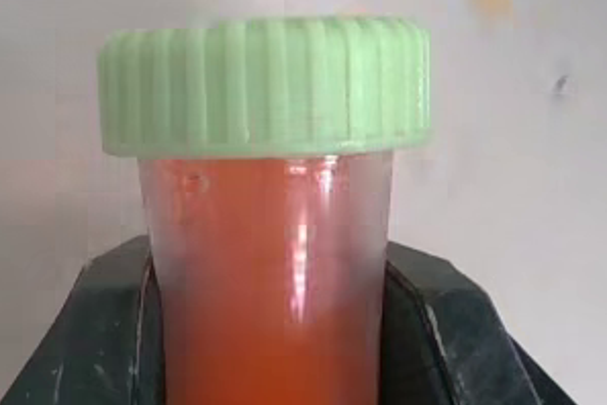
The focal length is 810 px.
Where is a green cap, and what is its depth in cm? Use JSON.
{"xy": [266, 88], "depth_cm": 7.3}
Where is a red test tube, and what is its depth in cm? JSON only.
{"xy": [268, 377], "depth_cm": 7.7}
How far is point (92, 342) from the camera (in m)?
0.073
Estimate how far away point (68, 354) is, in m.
0.071
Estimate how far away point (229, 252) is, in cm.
7.6
